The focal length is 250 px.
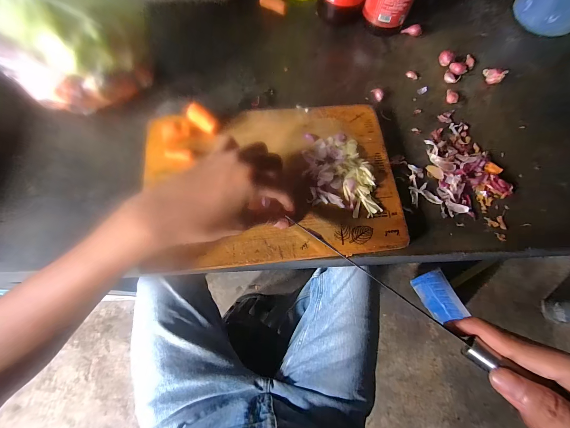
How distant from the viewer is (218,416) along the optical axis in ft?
1.334

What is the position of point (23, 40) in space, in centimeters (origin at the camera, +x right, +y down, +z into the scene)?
(-26.9, -17.8, 25.5)

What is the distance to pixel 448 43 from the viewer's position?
0.395 meters

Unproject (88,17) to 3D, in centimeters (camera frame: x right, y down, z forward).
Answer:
(-20.2, -20.2, 25.6)

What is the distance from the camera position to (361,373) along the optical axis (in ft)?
1.492

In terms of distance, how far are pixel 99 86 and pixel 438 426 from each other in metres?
1.348

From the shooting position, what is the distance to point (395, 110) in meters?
0.359

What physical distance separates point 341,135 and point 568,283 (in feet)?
4.911

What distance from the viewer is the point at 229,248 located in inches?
10.48

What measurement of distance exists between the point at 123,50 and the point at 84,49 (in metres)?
0.039

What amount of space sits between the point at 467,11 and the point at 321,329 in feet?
2.089

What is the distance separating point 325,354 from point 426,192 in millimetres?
347

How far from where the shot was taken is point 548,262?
1.129 m

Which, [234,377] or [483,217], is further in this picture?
[234,377]

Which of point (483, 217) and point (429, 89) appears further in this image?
point (429, 89)

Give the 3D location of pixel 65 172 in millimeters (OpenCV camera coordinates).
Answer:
(-269, -51, 304)

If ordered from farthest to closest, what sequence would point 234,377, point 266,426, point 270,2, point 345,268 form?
point 345,268 > point 234,377 > point 270,2 > point 266,426

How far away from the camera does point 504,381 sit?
162mm

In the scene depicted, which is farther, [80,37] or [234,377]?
[234,377]

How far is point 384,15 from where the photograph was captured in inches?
14.70

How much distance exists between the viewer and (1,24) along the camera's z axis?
0.245 m

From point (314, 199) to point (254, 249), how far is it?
89 millimetres

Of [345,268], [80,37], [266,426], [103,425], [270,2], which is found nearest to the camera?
[80,37]
